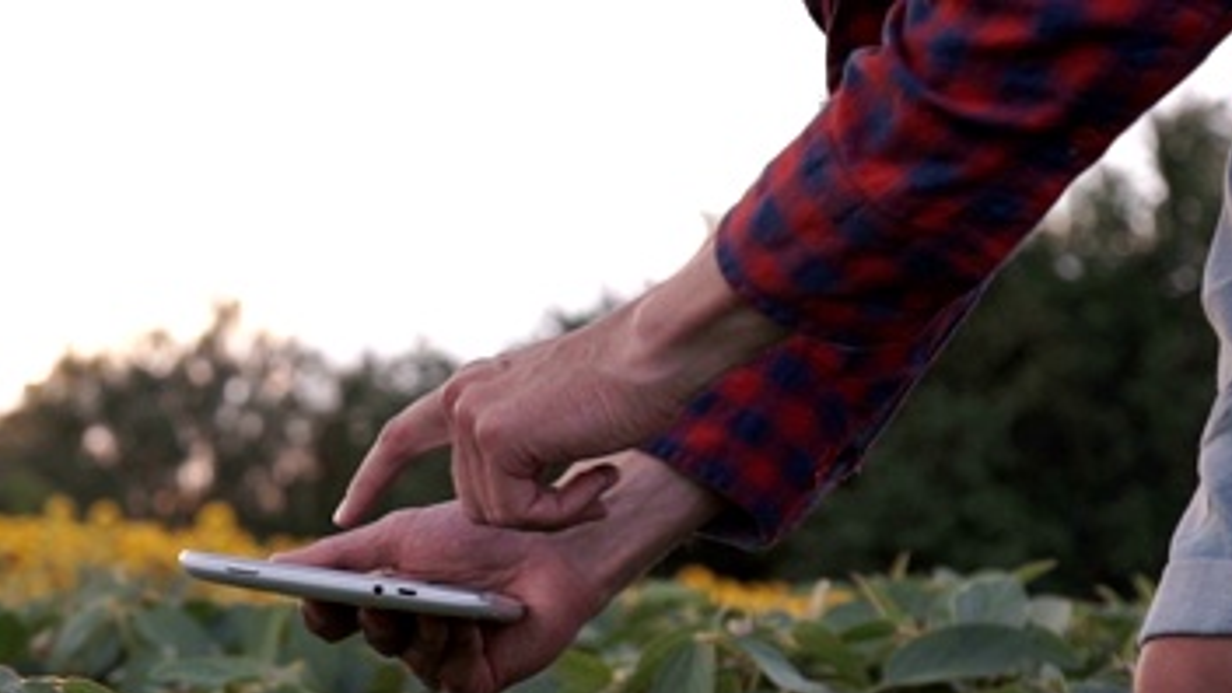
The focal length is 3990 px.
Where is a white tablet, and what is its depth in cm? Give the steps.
Pixel: (351, 586)
Edges: (180, 561), (526, 610)
Size in pixels = √((526 - 180)² + (610 - 561)²) = 349 px
Real size ≈ 17.5 cm
Depth = focal length · real size / size in pixels = 3990 · 17.5 / 349 = 200.1 cm
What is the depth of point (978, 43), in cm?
170.2
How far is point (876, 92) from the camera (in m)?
1.74
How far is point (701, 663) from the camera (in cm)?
234.9
